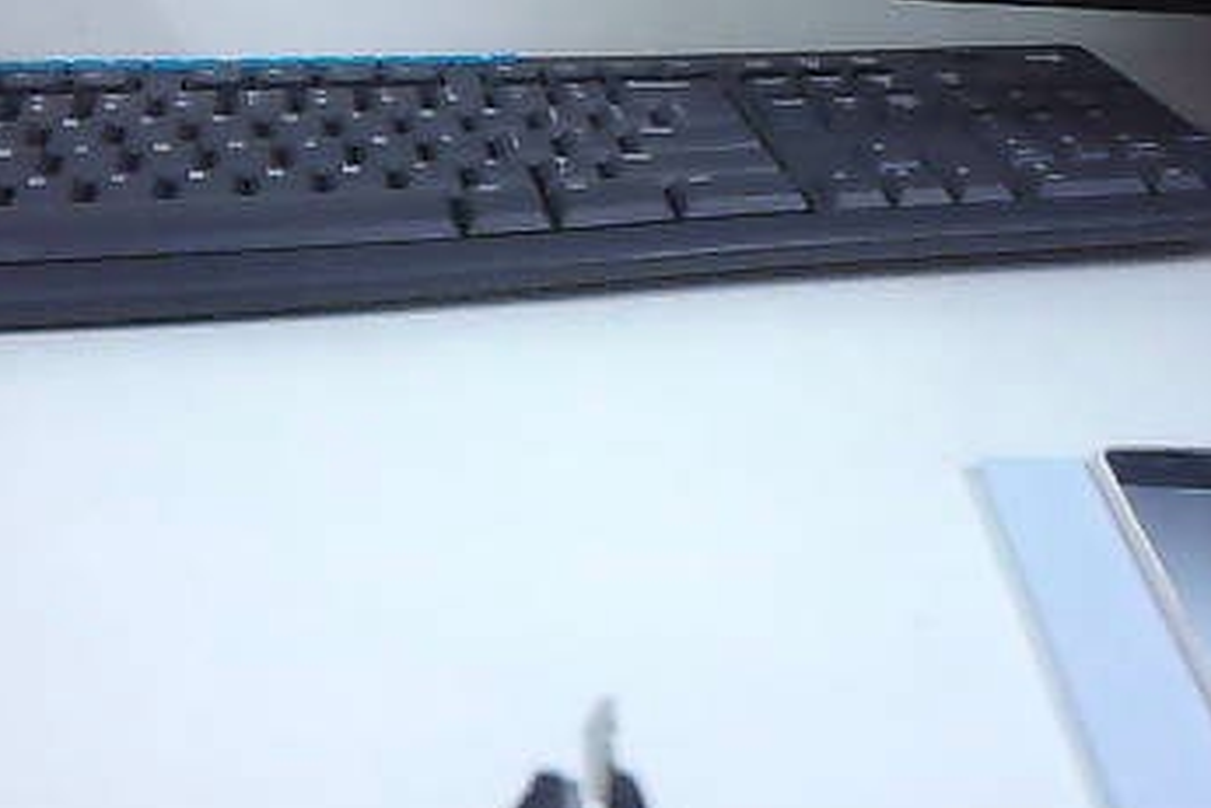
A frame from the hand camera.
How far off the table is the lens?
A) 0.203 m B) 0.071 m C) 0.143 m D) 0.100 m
A
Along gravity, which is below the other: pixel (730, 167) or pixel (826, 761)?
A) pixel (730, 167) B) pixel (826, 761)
B
